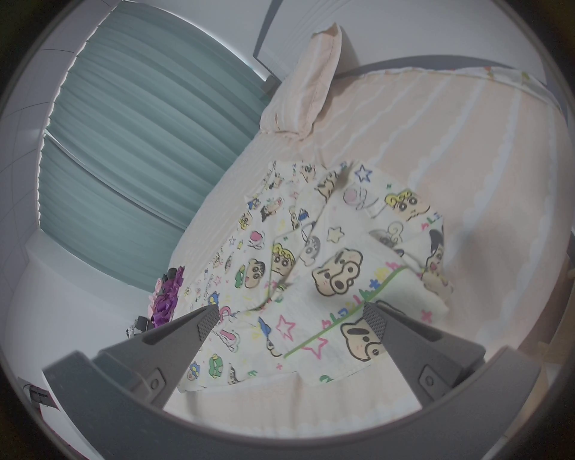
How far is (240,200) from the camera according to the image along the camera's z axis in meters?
0.514

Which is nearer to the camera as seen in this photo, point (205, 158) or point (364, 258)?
point (364, 258)

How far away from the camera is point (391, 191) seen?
0.159 metres

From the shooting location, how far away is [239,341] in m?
0.204

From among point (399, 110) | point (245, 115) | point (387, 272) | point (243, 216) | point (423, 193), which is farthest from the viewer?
point (245, 115)

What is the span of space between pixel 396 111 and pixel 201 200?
1721 millimetres

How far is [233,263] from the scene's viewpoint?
0.341 meters

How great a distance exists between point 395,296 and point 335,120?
1.366ft

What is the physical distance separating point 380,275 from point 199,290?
0.462 m

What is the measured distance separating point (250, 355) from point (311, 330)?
0.393 feet

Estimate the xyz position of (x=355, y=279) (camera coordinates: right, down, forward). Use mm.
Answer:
(58, 41, 121)

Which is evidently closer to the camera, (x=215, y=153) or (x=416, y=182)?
(x=416, y=182)

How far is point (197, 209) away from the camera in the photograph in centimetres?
155.0

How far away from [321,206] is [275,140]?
50.8 cm

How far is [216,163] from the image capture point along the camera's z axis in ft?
4.483

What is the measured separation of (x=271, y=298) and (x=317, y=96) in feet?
1.812

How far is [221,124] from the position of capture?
47.01 inches

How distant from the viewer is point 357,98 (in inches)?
12.41

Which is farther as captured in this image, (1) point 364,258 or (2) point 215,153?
(2) point 215,153

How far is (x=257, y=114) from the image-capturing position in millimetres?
1261

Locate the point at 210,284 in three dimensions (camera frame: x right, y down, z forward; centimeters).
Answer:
(-20.1, 14.2, 36.9)

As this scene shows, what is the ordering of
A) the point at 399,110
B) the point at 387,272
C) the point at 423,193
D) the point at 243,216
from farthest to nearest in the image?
the point at 243,216
the point at 399,110
the point at 423,193
the point at 387,272

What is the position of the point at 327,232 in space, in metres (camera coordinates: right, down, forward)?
(0.050, 0.003, 0.191)
